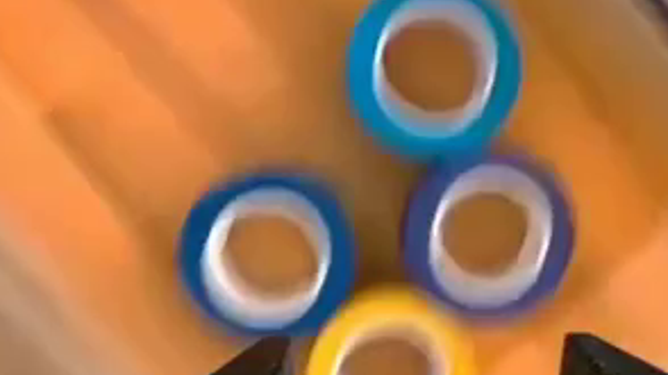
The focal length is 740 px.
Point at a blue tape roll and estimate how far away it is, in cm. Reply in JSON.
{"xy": [423, 135], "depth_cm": 25.6}
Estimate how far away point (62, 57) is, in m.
0.272
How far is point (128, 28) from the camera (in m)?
0.272
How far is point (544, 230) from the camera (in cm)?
26.3
